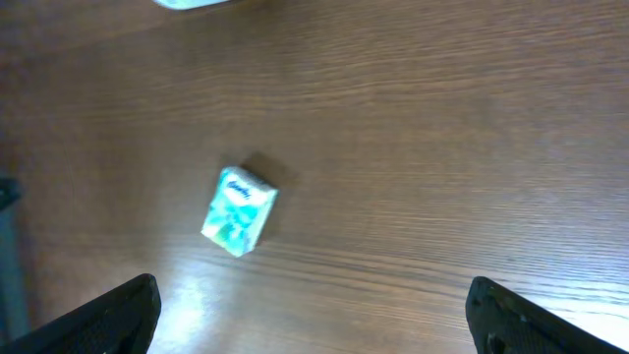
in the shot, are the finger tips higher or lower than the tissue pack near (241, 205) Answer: lower
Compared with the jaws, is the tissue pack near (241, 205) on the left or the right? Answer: left
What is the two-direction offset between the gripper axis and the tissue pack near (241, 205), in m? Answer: left by 0.068 m, down by 0.079 m
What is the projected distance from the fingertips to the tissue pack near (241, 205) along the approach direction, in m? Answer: about 0.191 m
